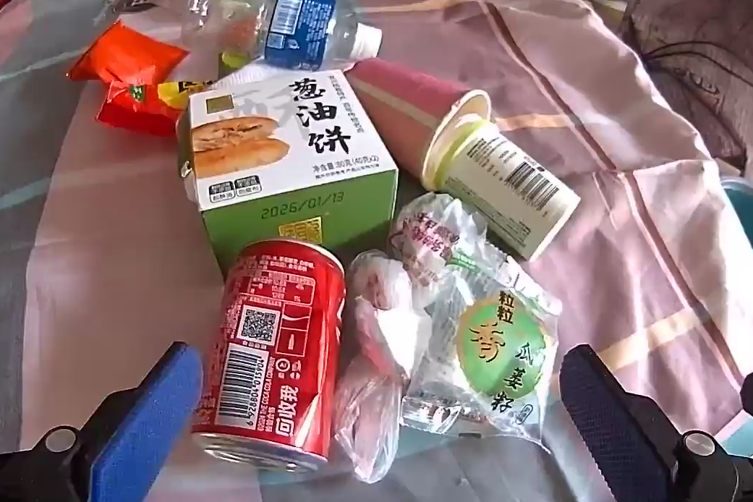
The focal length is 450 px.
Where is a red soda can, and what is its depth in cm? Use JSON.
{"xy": [270, 357], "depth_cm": 16.5}
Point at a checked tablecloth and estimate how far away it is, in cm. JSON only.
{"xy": [28, 220], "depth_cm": 24.2}
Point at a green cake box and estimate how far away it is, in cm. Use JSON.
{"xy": [283, 161], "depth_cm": 21.0}
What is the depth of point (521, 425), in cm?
18.9
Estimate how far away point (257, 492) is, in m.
0.166
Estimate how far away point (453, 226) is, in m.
0.235
